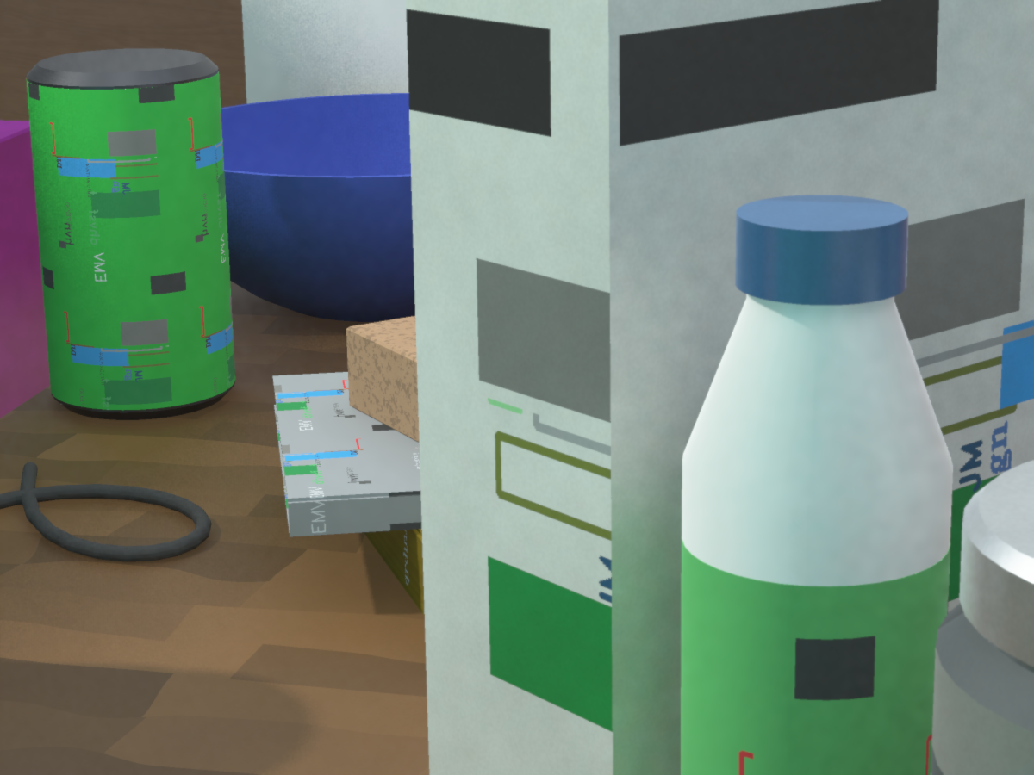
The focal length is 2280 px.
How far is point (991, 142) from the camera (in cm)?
48.5
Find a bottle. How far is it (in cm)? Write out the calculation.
Pixel: (814, 510)
Edges: (682, 484), (951, 486)
Apparent span = √((951 − 682)² + (486 − 484)²) = 269 px
Physical span ≈ 4.7 cm
Depth = focal length × physical span ÷ apparent span = 2280 × 4.7 ÷ 269 = 39.8 cm
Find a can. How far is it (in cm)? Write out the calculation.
Pixel: (133, 231)
Edges: (121, 49), (141, 419)
Apparent span = √((141 − 121)² + (419 − 49)²) = 371 px
Physical span ≈ 13.0 cm
Depth = focal length × physical span ÷ apparent span = 2280 × 13.0 ÷ 371 = 79.9 cm
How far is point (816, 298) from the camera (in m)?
0.388
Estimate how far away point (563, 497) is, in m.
0.444
